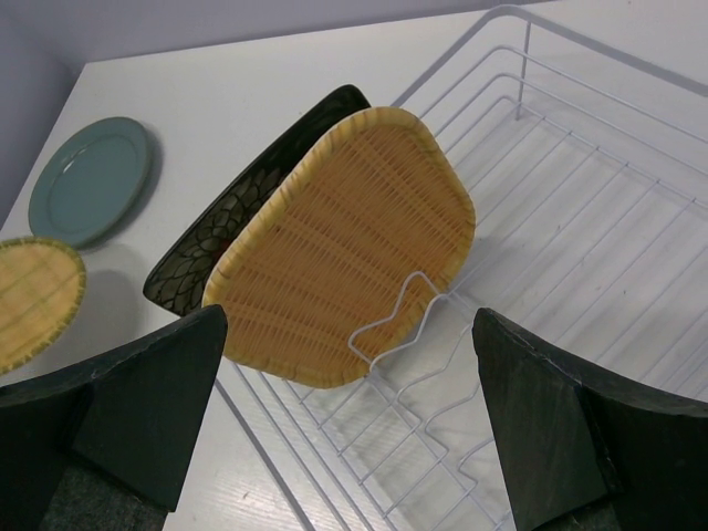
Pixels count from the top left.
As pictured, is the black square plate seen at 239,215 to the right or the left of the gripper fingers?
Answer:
Left
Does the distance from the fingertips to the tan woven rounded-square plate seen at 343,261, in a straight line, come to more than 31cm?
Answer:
Nope
